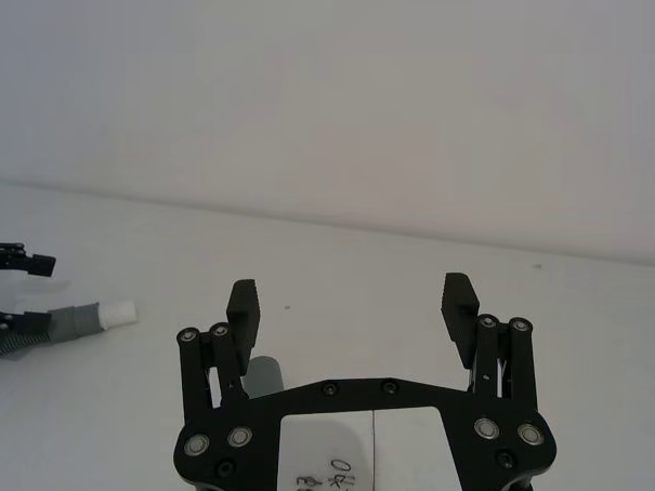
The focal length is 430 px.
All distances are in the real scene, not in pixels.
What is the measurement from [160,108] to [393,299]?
1.070 ft

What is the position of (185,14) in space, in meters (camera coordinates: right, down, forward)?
(-0.137, -0.223, 0.409)

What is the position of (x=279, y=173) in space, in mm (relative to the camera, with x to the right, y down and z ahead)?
(-54, -82, 486)

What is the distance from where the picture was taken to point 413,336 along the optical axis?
35.8 cm

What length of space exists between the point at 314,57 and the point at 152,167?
0.241m

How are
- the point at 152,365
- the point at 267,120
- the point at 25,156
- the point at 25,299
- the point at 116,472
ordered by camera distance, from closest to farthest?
the point at 116,472 → the point at 152,365 → the point at 25,299 → the point at 267,120 → the point at 25,156

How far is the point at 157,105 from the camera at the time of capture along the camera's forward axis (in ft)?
1.538

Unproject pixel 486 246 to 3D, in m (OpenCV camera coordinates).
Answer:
(0.178, 0.001, 0.473)

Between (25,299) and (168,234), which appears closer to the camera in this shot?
(25,299)

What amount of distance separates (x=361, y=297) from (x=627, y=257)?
309 millimetres

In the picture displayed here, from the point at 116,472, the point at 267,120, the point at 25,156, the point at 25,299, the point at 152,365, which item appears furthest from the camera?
the point at 25,156

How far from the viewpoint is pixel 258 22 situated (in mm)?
400

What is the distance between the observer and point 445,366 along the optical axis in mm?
332

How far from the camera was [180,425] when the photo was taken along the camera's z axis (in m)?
0.285

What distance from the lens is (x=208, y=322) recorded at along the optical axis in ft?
1.193

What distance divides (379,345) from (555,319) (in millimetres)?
168

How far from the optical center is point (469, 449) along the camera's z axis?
0.340ft

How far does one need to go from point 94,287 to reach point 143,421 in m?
0.165

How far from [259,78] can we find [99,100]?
0.634ft

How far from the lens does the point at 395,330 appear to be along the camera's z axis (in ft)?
1.192

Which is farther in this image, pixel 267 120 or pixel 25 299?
pixel 267 120

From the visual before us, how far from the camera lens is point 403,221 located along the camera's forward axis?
0.490 m

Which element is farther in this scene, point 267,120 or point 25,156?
point 25,156
